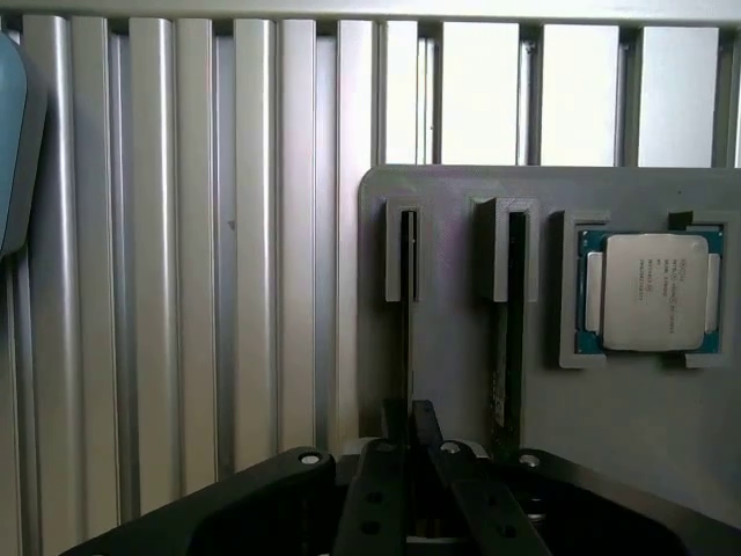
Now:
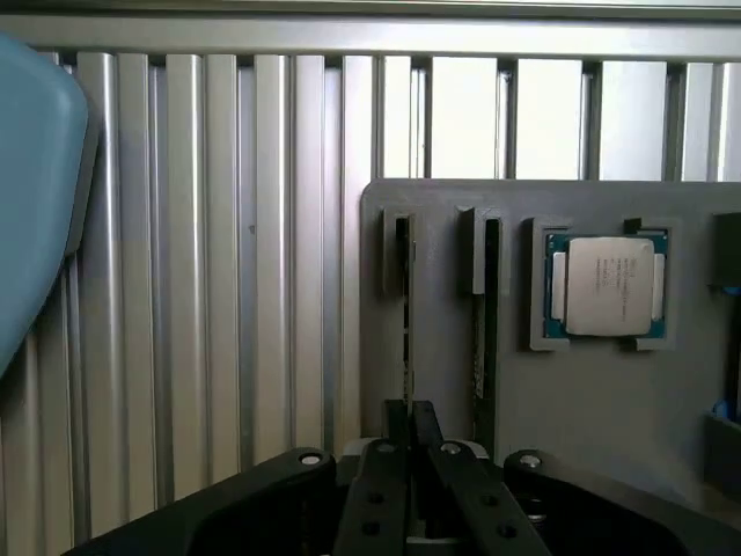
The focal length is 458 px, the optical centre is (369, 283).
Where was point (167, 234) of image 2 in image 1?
[132, 229]
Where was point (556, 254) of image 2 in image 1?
[591, 254]
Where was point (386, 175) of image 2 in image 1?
[388, 161]
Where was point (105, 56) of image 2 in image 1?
[57, 20]
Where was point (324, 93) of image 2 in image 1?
[316, 65]
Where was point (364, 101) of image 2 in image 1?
[362, 74]
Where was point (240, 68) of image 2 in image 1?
[217, 36]
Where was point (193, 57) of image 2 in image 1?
[162, 21]
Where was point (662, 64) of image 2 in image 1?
[714, 30]
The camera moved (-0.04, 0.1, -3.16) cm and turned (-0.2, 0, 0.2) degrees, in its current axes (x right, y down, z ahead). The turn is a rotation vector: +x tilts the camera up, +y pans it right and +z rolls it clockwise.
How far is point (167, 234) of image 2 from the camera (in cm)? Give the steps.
Match in image 1: (132, 229)
Lens distortion: small
Corrected for the turn = (132, 229) rotated by (0.2, 0, -0.2) degrees = (132, 228)
Shift in x = 132 - 167 = -35 px
Pixels from centre = 132 - 369 = -237 px
Depth = (focal length · move right - pixels from centre · move ahead) / shift = (458 · (-0.04) - (-237) · (-3.16)) / (-35) = (-18.32 - 748.92) / (-35) = -767.24 / (-35) = 21.9 cm
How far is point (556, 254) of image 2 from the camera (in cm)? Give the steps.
Match in image 1: (591, 254)
Lens distortion: small
Corrected for the turn = (591, 254) rotated by (0.2, 0, -0.2) degrees = (591, 252)
Shift in x = 591 - 556 = 35 px
Pixels from centre = 591 - 369 = 222 px
Depth = (focal length · move right - pixels from centre · move ahead) / shift = (458 · (-0.04) - 222 · (-3.16)) / 35 = (-18.32 - (-701.52)) / 35 = 683.2 / 35 = 19.5 cm
